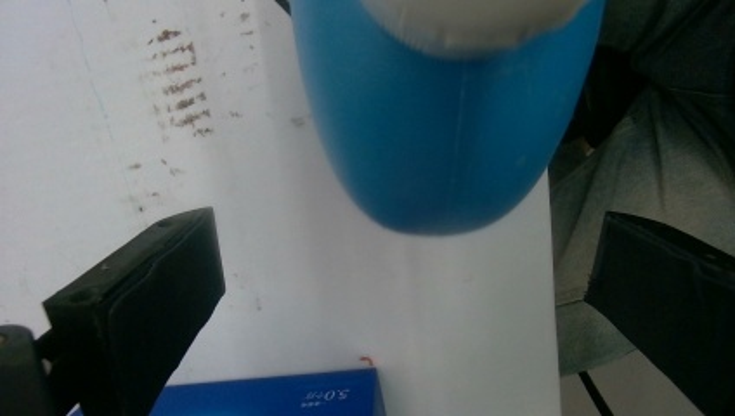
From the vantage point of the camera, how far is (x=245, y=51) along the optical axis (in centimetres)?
25.0

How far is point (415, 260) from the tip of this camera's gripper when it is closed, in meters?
0.166

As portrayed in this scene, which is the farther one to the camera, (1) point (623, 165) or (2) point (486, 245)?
(1) point (623, 165)

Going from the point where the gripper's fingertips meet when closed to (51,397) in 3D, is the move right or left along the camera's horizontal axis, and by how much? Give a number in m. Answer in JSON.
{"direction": "left", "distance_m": 0.052}

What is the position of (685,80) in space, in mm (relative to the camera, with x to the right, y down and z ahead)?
(305, -123, 359)

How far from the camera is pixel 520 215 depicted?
263 mm

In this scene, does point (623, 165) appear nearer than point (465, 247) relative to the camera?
No

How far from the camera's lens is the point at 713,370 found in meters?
0.063

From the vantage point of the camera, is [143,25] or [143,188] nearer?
[143,25]

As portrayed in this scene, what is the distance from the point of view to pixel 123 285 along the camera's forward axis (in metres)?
0.061

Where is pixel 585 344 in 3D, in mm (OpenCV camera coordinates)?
(209, 131, 361)

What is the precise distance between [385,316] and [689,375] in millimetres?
229

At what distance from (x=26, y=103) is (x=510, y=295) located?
37.6 centimetres

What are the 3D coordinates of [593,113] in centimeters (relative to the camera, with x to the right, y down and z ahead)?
(28.8, -12.2, 47.8)

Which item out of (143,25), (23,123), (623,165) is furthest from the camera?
(623,165)

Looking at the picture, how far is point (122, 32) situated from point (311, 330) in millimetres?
250

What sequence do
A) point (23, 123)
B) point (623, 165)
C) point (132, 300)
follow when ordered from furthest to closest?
1. point (623, 165)
2. point (23, 123)
3. point (132, 300)

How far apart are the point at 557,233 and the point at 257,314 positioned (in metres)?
0.297

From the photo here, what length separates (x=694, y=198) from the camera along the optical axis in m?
0.343

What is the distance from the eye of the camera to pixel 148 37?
0.828 feet

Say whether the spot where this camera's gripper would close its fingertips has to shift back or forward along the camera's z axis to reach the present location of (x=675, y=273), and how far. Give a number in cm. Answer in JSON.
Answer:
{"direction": "back", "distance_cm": 4.5}

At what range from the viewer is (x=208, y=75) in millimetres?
255

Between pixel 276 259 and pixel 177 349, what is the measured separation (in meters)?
0.209

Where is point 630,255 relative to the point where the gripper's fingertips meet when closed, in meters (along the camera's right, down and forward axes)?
(0.046, 0.002, -0.035)

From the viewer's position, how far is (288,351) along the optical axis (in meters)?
0.298

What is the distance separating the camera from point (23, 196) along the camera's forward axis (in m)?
0.284

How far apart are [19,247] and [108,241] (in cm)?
7.4
